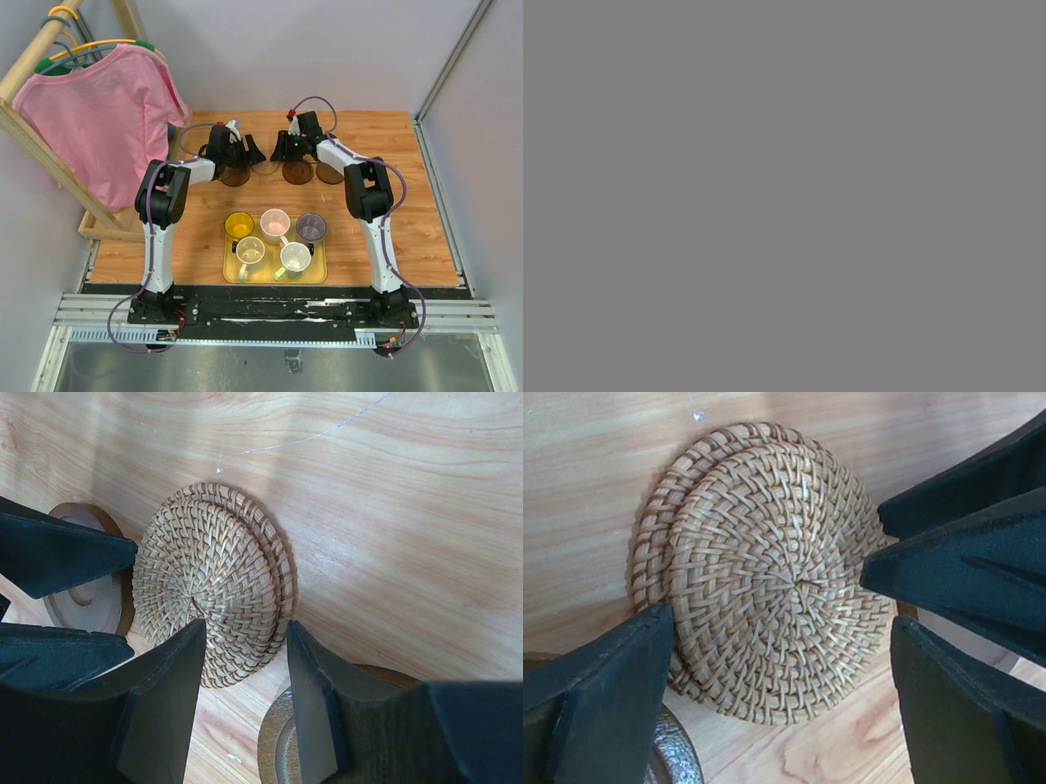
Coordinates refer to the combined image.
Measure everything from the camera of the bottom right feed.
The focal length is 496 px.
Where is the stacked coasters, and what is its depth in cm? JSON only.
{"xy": [773, 586], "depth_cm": 17.0}
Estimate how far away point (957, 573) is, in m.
0.163
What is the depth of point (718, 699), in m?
0.157
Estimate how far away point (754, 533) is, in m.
0.165
